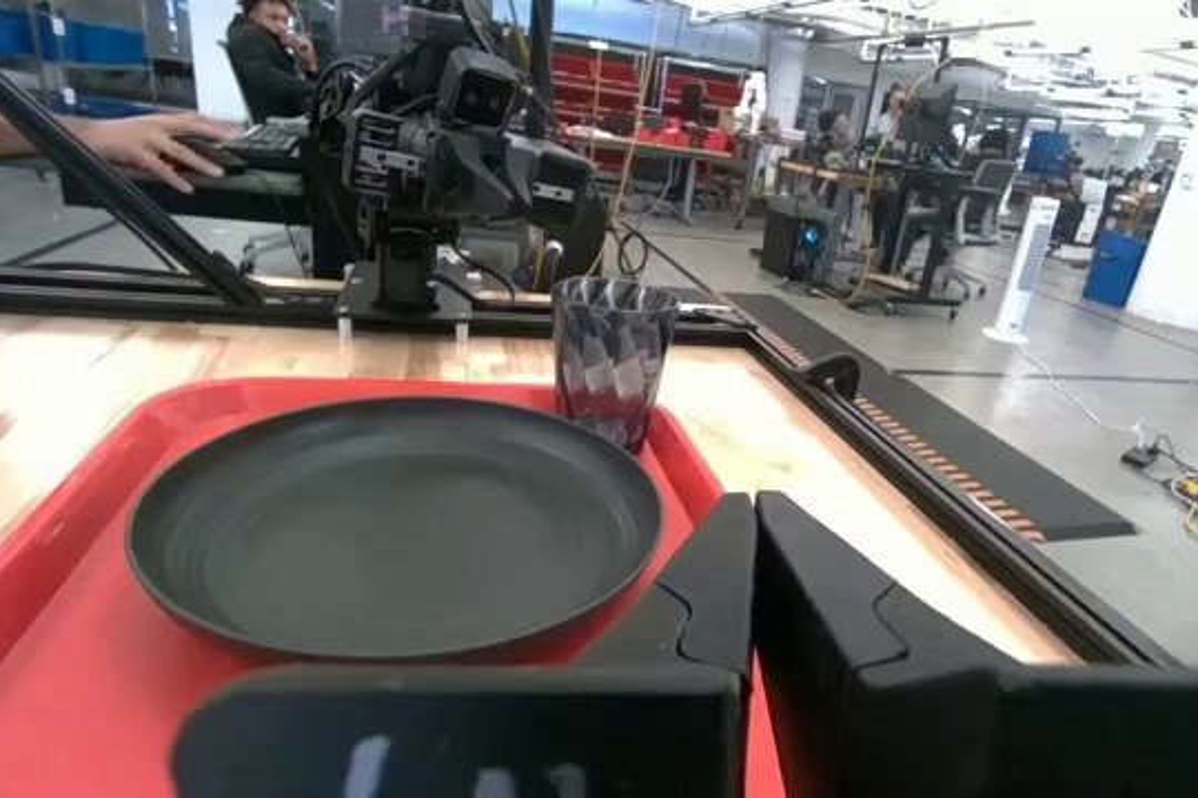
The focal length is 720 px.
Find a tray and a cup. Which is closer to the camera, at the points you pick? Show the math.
Tray: pixel (89, 674), depth ~ 28.0 cm
Cup: pixel (613, 313), depth ~ 47.6 cm
Comparison: 28.0 < 47.6
Answer: tray
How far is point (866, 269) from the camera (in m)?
4.847
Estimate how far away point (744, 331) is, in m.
0.802
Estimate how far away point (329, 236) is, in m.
1.011
